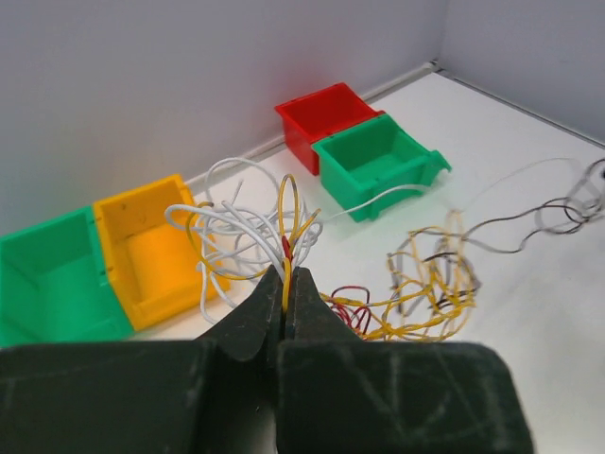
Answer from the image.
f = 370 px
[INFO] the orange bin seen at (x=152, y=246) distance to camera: 534 millimeters
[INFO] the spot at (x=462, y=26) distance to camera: 775 millimeters
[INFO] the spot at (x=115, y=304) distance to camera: 412 millimeters
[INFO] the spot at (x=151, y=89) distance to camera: 501 millimeters
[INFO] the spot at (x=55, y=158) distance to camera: 478 millimeters
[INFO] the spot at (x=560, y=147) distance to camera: 630 millimeters
